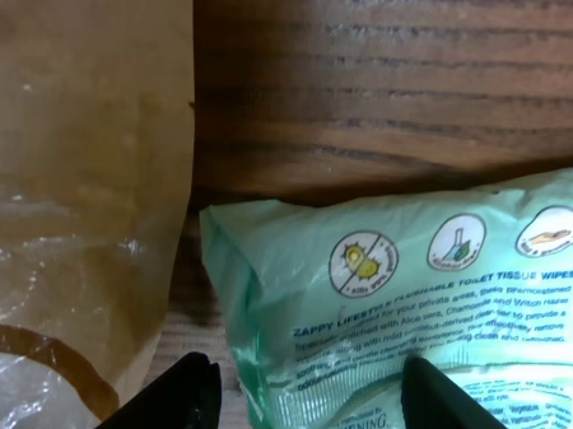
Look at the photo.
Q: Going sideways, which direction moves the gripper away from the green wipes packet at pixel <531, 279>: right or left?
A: left
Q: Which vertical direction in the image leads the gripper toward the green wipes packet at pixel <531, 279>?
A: up
